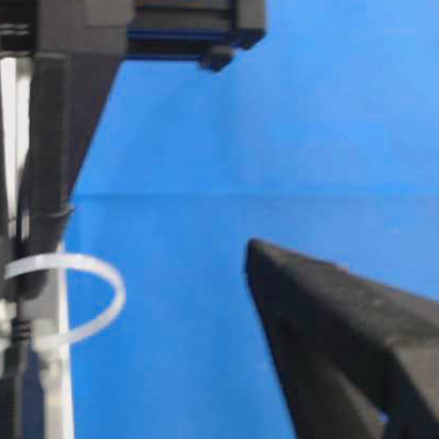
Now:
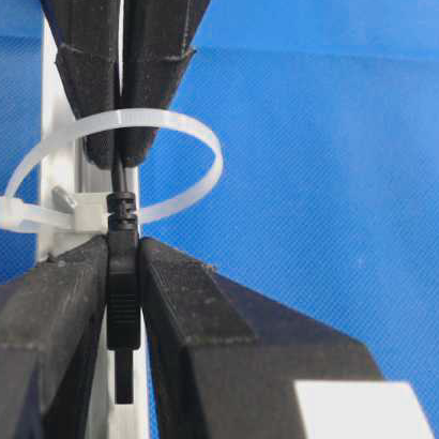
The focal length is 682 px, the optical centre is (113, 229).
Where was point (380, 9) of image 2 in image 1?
[277, 154]
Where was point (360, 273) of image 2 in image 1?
[262, 377]
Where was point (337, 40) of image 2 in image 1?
[241, 181]
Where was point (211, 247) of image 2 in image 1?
[133, 361]
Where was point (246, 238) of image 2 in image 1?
[164, 351]
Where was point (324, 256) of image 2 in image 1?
[231, 364]
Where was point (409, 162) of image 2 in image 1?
hidden
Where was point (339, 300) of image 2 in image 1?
[245, 401]
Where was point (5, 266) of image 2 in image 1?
out of view
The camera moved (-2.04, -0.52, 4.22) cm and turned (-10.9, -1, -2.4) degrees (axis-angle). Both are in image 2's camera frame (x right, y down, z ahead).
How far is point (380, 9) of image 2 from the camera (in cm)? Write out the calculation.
Match in image 1: (277, 154)
Lens distortion: small
Corrected for the turn = (277, 154) rotated by (10.9, 1, 2.4) degrees = (302, 25)
Disparity in x = 302 - 380 = -78 px
Pixels from centre = 302 - 113 = 189 px
Depth = (focal length * move right - pixels from centre * move ahead) / disparity = (682 * (-2.04) - 189 * 4.22) / (-78) = (-1391.28 - 797.58) / (-78) = -2188.86 / (-78) = 28.1 cm
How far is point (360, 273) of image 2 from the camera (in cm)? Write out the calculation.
Match in image 1: (262, 377)
Lens distortion: small
Corrected for the turn = (262, 377) rotated by (10.9, 1, 2.4) degrees = (267, 252)
Disparity in x = 267 - 360 = -93 px
Pixels from centre = 267 - 113 = 154 px
Depth = (focal length * move right - pixels from centre * move ahead) / disparity = (682 * (-2.04) - 154 * 4.22) / (-93) = (-1391.28 - 649.88) / (-93) = -2041.16 / (-93) = 21.9 cm
